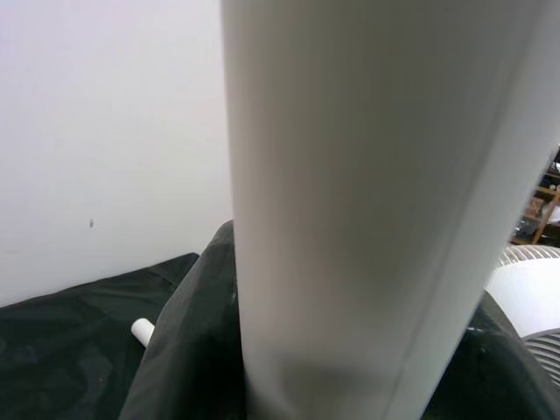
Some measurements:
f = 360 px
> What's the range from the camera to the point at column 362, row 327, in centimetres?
6.1 centimetres
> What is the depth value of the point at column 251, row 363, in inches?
2.4 inches
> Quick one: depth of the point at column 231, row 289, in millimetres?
64 millimetres
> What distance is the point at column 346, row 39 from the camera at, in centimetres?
4.4 centimetres
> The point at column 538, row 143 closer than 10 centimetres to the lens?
yes
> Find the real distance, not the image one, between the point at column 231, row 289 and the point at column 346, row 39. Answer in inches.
1.7 inches
